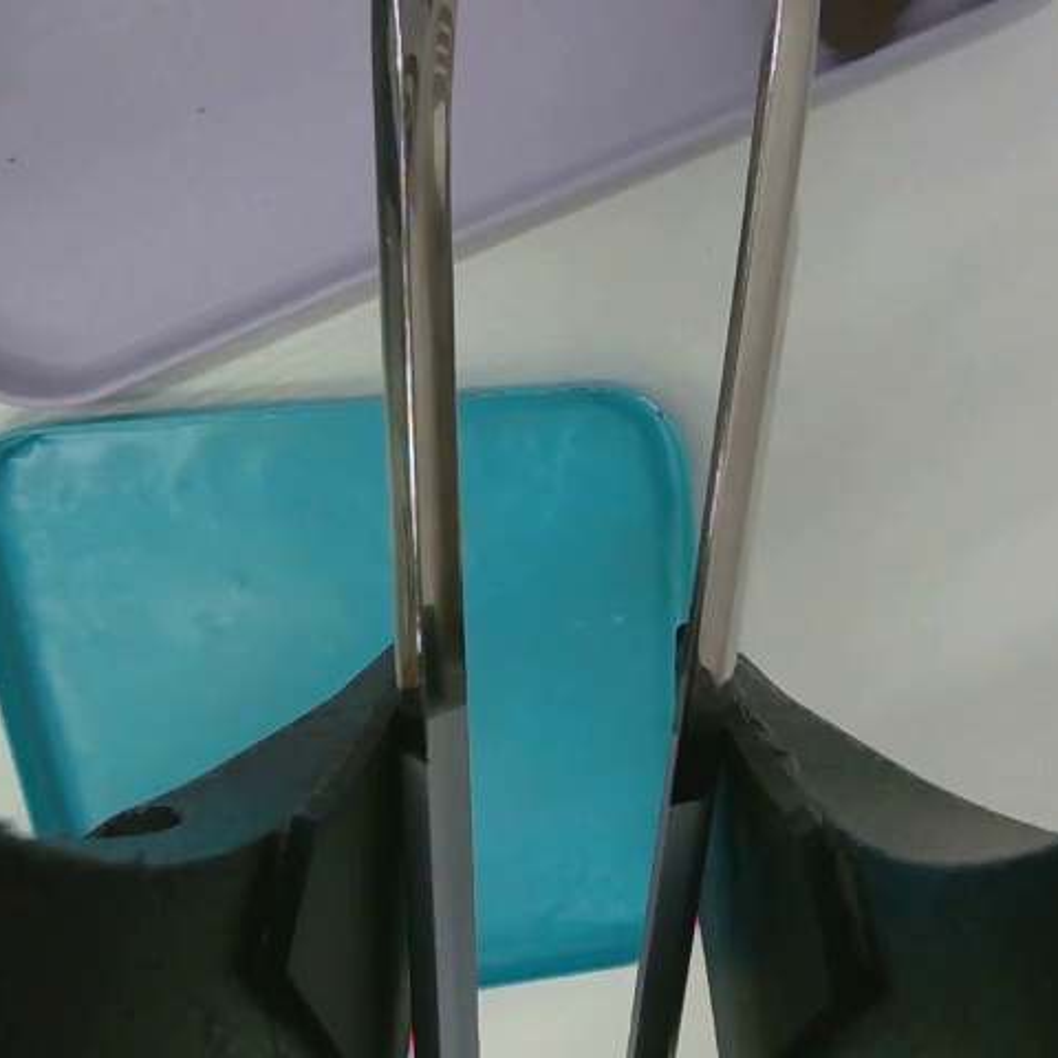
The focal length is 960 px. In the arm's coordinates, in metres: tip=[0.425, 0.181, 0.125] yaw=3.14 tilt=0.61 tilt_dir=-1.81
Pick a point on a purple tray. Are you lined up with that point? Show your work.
Purple tray: pixel (98, 199)
Going straight down, the gripper lands at: (497, 476)
Error right in the picture ≈ -0.092 m
Error up in the picture ≈ 0.070 m
Picture right, in the arm's axes = (cos(yaw), sin(yaw)) = (cos(3.14), sin(3.14)) = (-1.000, 0.002)
Picture up, in the arm's axes = (-sin(yaw), cos(yaw)) = (-0.002, -1.000)
Move = error right × picture right + error up × picture up = -0.092 × (-1.000, 0.002) + 0.070 × (-0.002, -1.000) = (0.092, -0.070) m
Goal = tip + move = (0.425, 0.181) + (0.092, -0.070) = (0.517, 0.111) m
Length of the move = √(0.092² + (-0.070)²) = 0.116 m
Lined up (within 0.02 m)? 0.116 ≥ 0.02, so no
